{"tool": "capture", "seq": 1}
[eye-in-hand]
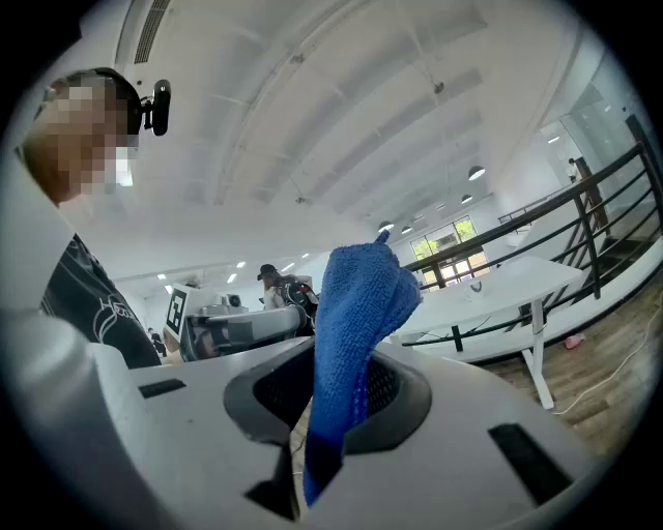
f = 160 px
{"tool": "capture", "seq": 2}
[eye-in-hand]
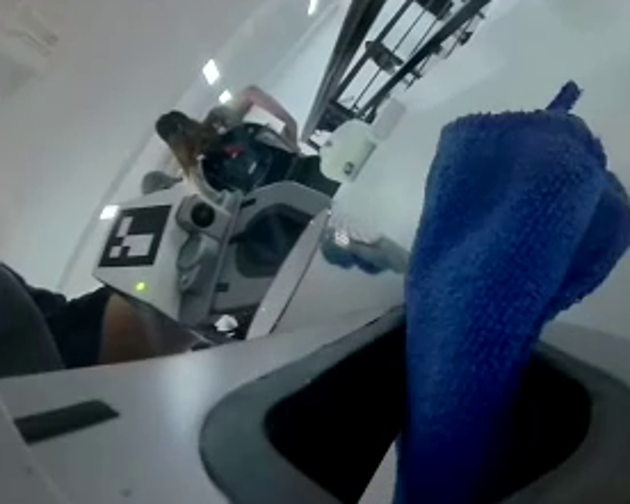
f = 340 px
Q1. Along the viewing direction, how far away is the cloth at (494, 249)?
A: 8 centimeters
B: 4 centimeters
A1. A

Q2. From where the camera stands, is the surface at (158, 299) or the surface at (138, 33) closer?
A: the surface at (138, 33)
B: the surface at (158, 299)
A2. B

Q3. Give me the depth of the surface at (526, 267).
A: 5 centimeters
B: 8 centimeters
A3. B

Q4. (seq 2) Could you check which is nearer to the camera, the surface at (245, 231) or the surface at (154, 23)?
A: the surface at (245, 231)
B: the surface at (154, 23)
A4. A

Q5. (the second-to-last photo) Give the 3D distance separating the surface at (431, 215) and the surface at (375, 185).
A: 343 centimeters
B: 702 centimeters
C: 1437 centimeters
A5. A

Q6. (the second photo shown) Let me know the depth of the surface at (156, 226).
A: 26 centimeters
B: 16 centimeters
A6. A

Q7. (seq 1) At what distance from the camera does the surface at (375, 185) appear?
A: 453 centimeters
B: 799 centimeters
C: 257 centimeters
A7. A

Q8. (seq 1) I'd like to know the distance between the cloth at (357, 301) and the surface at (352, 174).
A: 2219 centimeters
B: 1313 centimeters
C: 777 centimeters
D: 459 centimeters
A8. D

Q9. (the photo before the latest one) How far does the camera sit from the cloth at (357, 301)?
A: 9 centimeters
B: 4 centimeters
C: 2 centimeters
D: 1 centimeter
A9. A

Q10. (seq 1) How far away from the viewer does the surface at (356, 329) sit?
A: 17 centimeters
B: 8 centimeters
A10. B

